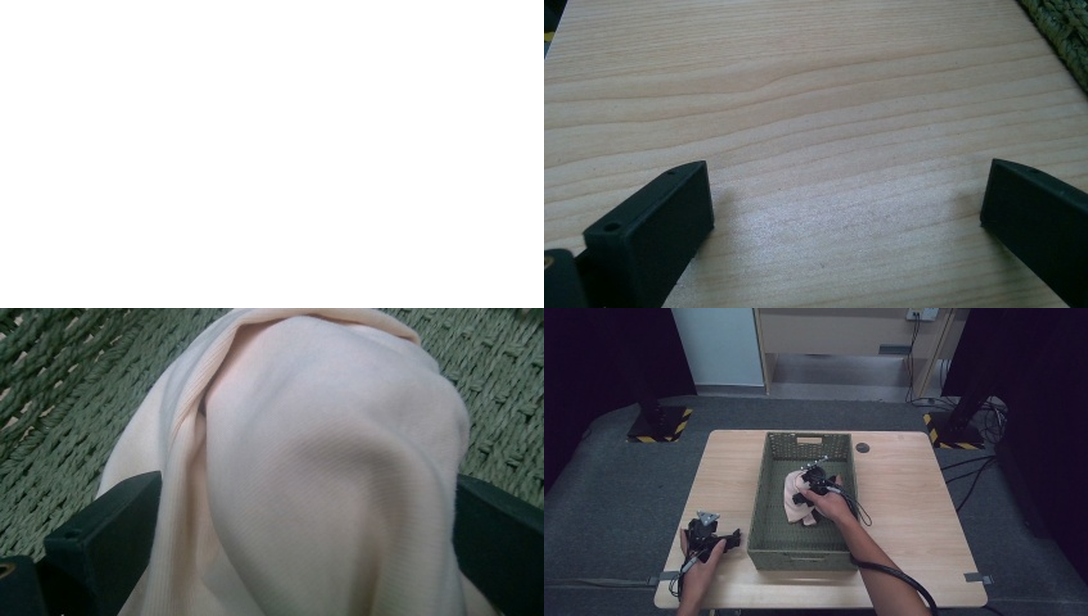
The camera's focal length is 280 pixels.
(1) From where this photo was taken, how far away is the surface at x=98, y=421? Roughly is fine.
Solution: About 133 mm
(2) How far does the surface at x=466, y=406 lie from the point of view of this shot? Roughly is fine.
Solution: About 123 mm
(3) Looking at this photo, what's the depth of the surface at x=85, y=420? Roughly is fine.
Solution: About 134 mm
